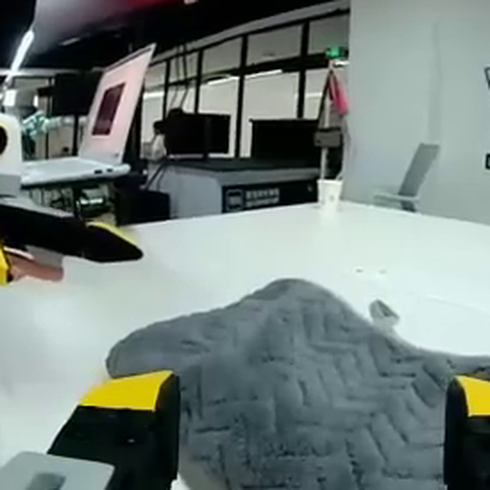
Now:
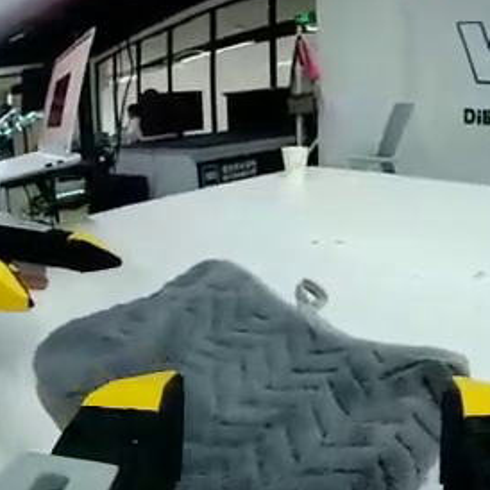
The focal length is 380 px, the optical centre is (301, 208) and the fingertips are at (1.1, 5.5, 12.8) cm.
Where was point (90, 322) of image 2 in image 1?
[171, 326]
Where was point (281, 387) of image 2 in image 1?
[373, 387]
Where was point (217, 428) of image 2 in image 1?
[320, 419]
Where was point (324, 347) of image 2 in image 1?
[402, 356]
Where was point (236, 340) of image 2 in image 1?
[328, 347]
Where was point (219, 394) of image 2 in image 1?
[324, 390]
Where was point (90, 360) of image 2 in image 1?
[173, 361]
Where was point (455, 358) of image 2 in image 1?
out of view
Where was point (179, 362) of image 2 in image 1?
[285, 361]
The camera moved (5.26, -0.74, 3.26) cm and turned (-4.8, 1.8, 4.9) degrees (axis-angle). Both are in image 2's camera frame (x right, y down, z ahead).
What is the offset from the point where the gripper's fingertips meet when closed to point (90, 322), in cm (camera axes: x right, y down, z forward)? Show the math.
In image 1: (171, 326)
Lens distortion: too large to triangulate
Estimated depth ≈ 23.3 cm
Right of the camera ≈ -15.2 cm
Down from the camera ≈ 8.2 cm
From the fingertips = (right, down, depth) - fingertips = (-15.2, 8.2, 23.3) - (1.1, 5.5, 12.8) = (-16.3, 2.7, 10.5) cm
Between the fingers? no
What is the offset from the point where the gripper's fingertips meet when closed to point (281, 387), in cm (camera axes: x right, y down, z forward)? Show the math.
In image 1: (373, 387)
Lens distortion: too large to triangulate
Estimated depth ≈ 17.1 cm
Right of the camera ≈ -1.0 cm
Down from the camera ≈ 8.7 cm
From the fingertips = (right, down, depth) - fingertips = (-1.0, 8.7, 17.1) - (1.1, 5.5, 12.8) = (-2.1, 3.2, 4.3) cm
Between the fingers? no
